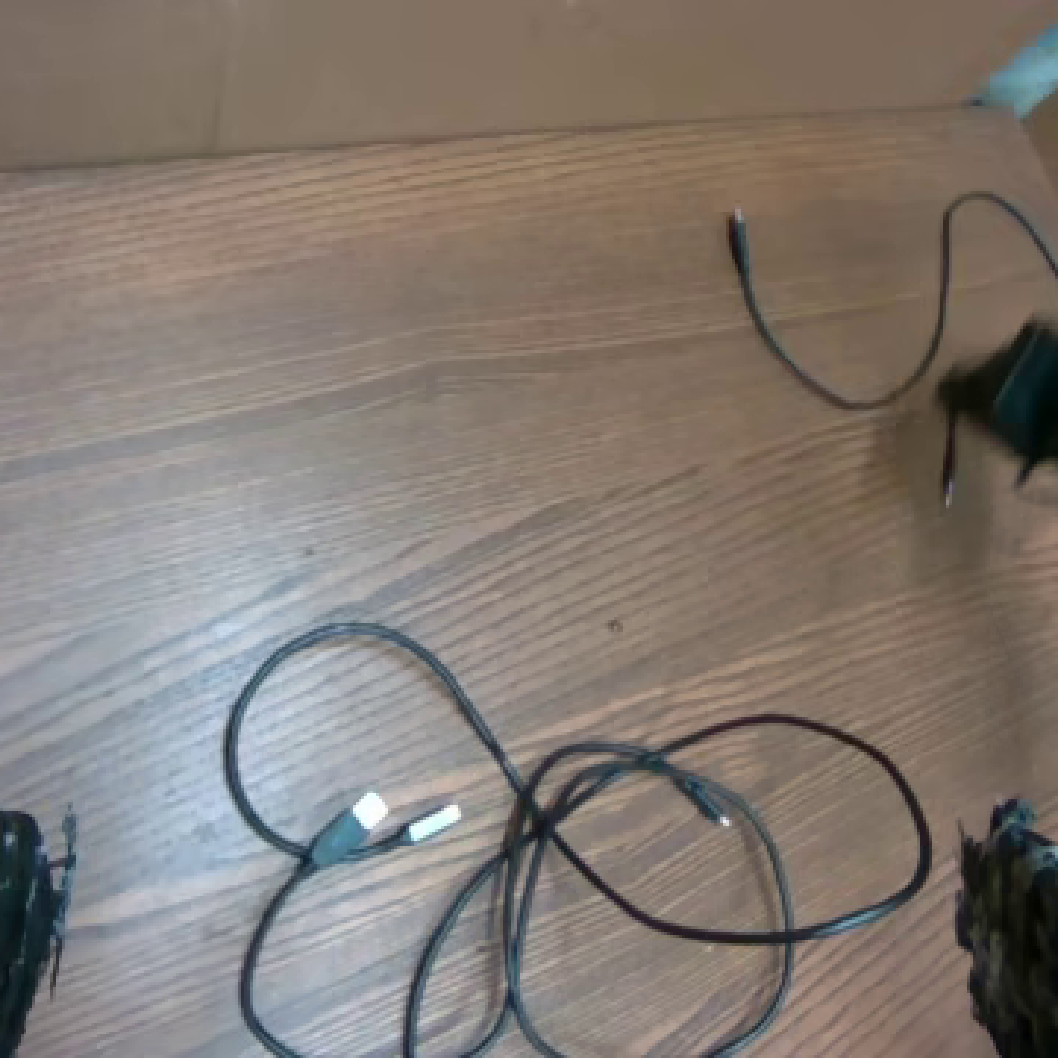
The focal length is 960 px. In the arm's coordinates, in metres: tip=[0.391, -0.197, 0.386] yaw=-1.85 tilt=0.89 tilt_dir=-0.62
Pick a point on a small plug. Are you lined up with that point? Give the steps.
Small plug: pixel (339, 839)
Spot straight below the gripper: (189, 884)
Gap right in the picture ≈ 0.066 m
Gap up in the picture ≈ 0.022 m
Picture right, in the arm's axes = (cos(yaw), sin(yaw)) = (cos(-1.85), sin(-1.85)) = (-0.276, -0.961)
Picture up, in the arm's axes = (-sin(yaw), cos(yaw)) = (0.961, -0.276)
Move = gap right · picture right + gap up · picture up = 0.066 · (-0.276, -0.961) + 0.022 · (0.961, -0.276) = (0.003, -0.069) m
Target = tip + move = (0.391, -0.197) + (0.003, -0.069) = (0.394, -0.266) m
Distance to move = √(0.003² + (-0.069)²) = 0.069 m
Lined up (within 0.02 m)? 0.069 ≥ 0.02, so no
